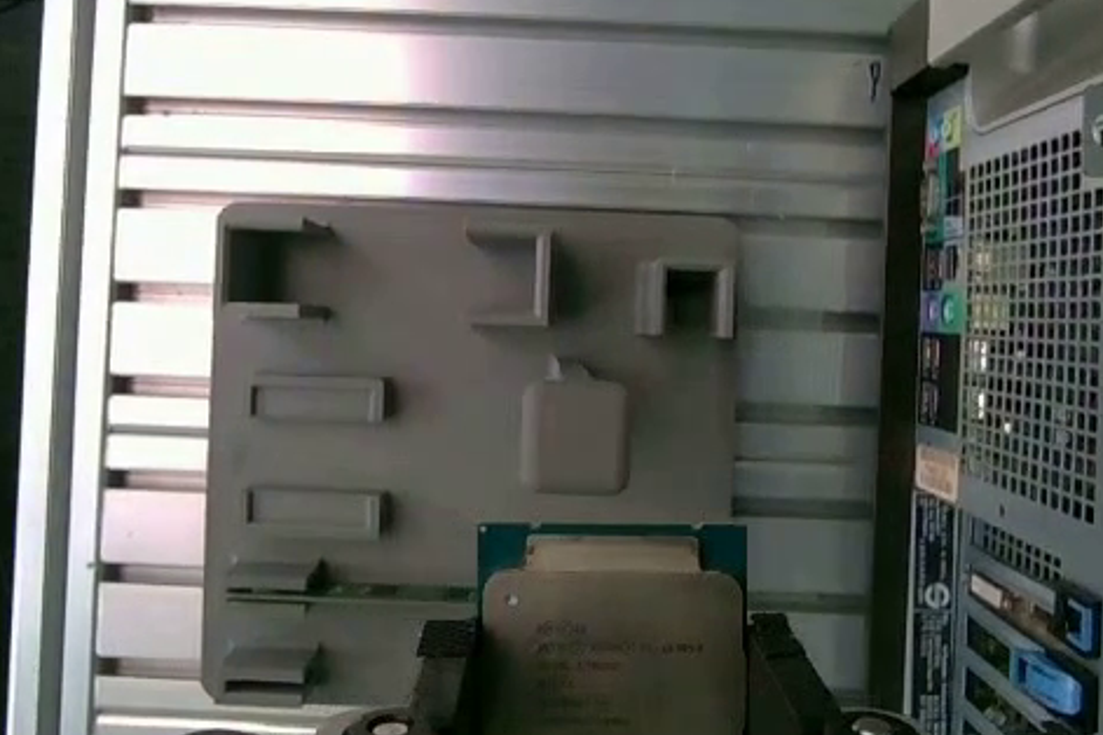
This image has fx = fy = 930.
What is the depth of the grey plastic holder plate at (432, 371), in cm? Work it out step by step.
Real size ≈ 21.6 cm
Edge pixels: (211, 450), (731, 464)
Apparent size = √((731 − 211)² + (464 − 450)²) = 520 px
Distance = focal length × real size ÷ apparent size = 930 × 21.6 ÷ 520 = 38.6 cm
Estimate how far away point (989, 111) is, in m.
0.322
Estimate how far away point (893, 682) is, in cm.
37.6
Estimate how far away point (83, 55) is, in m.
0.399
